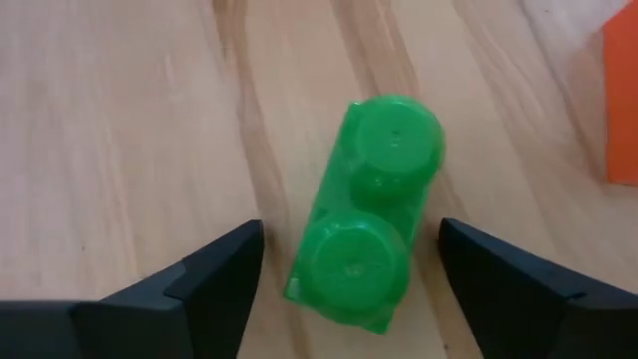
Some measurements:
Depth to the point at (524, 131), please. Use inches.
About 4.7 in
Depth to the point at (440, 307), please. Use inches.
About 4.2 in
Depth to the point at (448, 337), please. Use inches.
About 4.2 in
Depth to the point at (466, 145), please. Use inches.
About 4.7 in
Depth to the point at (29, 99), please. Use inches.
About 5.2 in
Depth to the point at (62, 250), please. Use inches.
About 4.6 in
